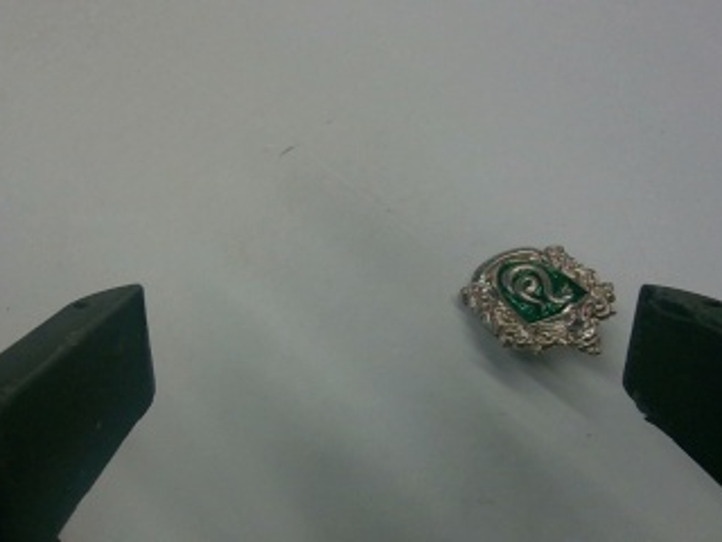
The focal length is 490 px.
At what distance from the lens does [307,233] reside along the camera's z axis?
0.501 ft

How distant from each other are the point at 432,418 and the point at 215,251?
3.17 inches

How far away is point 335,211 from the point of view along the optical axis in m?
0.156

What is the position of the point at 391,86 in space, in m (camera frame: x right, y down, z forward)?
(0.011, -0.068, 0.181)

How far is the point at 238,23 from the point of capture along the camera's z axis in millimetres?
201

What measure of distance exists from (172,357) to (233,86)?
10.5cm

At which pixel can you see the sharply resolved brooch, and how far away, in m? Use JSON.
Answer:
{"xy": [542, 299], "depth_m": 0.128}

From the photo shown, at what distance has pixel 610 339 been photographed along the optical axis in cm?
13.6

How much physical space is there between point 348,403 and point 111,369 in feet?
0.219

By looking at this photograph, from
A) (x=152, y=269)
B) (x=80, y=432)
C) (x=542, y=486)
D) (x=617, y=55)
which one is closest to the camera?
(x=80, y=432)

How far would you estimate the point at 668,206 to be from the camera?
155 mm

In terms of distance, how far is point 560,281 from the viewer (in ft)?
0.427

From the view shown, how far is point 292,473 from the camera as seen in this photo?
121 mm

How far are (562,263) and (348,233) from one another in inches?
2.43

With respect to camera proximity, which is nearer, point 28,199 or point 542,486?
point 542,486

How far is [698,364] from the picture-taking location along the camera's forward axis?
7.8 centimetres

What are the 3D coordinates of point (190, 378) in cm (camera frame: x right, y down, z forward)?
(-4.7, 2.9, 13.3)

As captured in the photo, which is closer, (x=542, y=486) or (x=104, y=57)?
(x=542, y=486)
